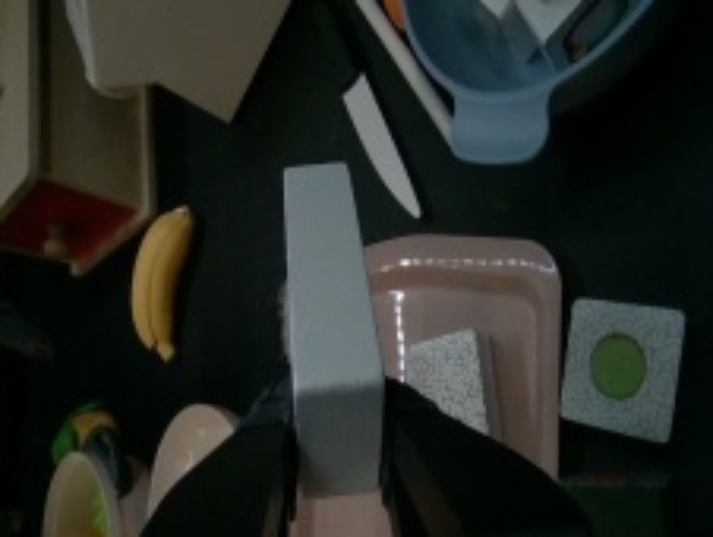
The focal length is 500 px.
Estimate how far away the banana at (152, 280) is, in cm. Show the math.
Real size ≈ 3.2 cm
Edge pixels: (135, 278), (175, 284)
Apparent size = sqrt((175 - 135)^2 + (284 - 278)^2) = 40 px
Depth = focal length * real size / apparent size = 500 * 3.2 / 40 = 40.0 cm
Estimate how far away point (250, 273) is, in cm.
35.2
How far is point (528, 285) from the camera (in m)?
0.22
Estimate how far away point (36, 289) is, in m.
0.62
